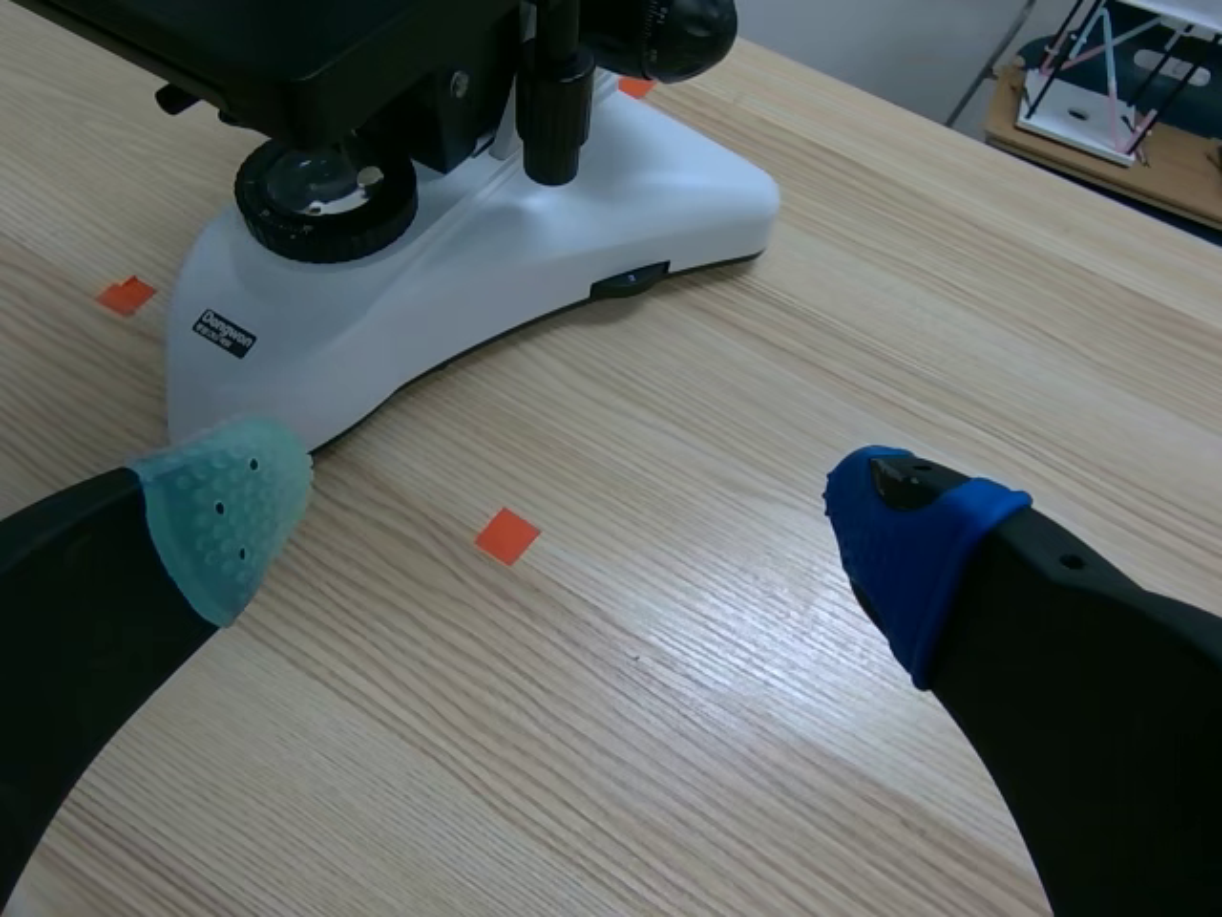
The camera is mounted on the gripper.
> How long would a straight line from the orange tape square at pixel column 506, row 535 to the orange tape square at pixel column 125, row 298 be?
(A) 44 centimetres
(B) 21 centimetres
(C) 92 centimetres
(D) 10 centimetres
B
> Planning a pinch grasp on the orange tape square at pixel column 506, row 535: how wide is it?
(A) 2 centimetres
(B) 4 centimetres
A
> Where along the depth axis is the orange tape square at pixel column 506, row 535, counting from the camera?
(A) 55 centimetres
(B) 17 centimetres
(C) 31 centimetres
C
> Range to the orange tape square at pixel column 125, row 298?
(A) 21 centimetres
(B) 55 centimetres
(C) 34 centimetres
C
